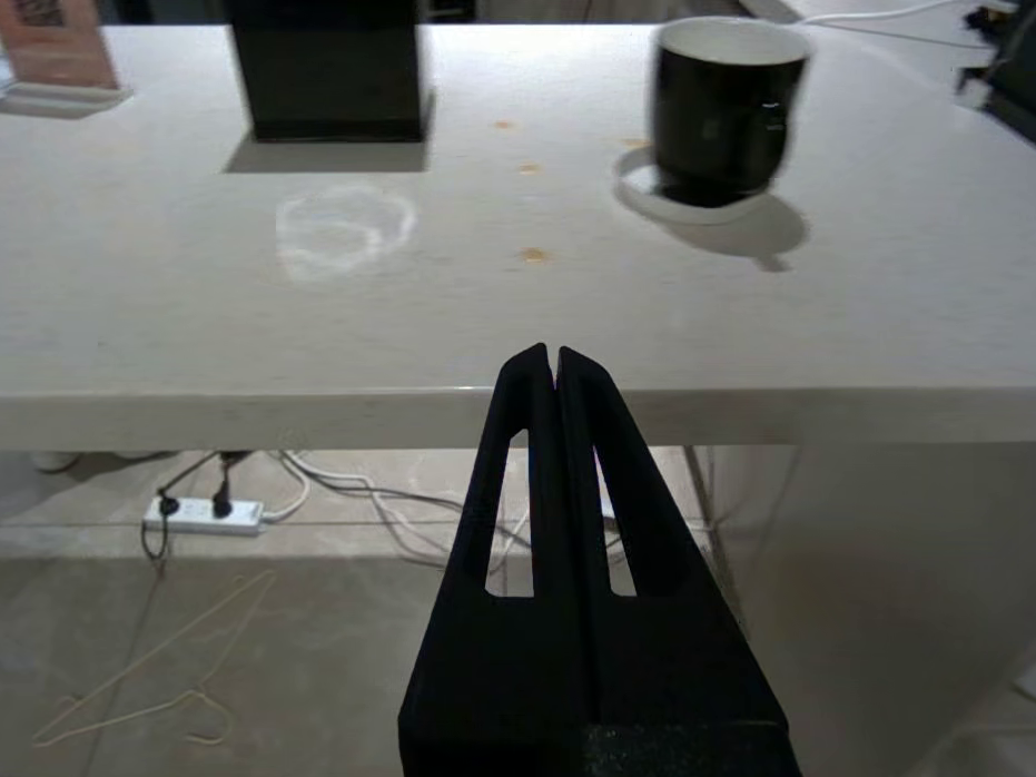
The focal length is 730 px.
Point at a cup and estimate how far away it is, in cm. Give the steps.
Pixel: (723, 110)
Edges: (650, 106), (789, 119)
Size in the image = sqrt((789 - 650)^2 + (119 - 106)^2) = 140 px
Actual size ≈ 8.0 cm
Distance from the camera = focal length * actual size / size in the image = 730 * 8.0 / 140 = 41.7 cm
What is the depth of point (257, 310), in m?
0.390
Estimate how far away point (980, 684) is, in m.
0.570
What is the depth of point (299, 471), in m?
1.424
